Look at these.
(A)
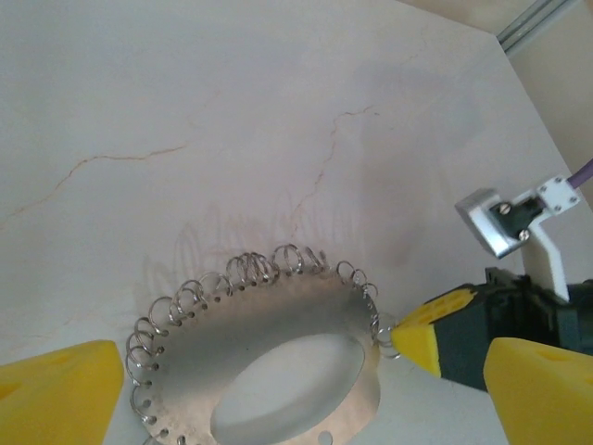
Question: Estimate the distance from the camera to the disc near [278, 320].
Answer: 25.8 cm

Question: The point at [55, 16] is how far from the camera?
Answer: 27.2 cm

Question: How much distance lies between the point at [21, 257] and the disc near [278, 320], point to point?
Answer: 16.1 cm

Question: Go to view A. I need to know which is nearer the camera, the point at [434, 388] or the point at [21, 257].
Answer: The point at [21, 257]

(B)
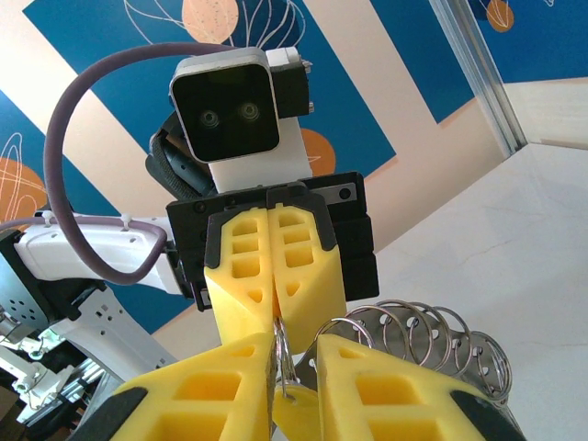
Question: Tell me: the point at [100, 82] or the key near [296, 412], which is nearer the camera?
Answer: The key near [296, 412]

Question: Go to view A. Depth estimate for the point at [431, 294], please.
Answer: 33.8 cm

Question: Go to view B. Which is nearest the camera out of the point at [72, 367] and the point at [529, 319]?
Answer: The point at [529, 319]

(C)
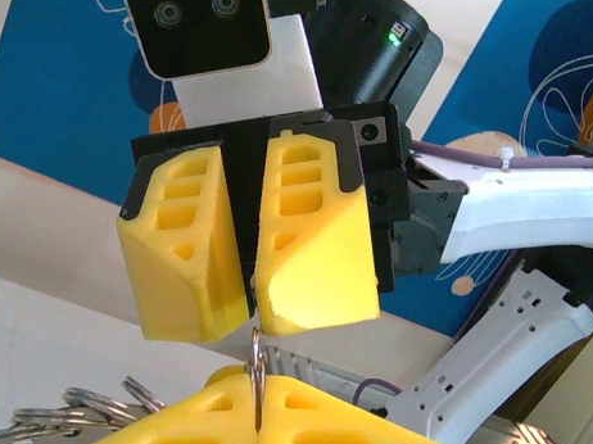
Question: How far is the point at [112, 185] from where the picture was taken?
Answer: 65.7 cm

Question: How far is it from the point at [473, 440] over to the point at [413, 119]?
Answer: 52.9 cm

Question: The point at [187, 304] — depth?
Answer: 10.5 cm

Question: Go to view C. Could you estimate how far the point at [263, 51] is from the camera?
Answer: 16.8 cm

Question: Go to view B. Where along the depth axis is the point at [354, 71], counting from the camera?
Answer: 71.6 cm

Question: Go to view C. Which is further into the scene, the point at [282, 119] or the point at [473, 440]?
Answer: The point at [473, 440]

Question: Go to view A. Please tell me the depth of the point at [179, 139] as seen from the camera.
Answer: 28.0 cm

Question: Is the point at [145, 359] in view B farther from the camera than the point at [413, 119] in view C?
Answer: No

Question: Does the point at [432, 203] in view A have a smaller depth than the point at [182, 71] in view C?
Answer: No

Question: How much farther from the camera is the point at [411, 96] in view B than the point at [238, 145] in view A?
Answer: 44.4 cm

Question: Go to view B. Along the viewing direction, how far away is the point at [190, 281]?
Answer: 19.1 cm

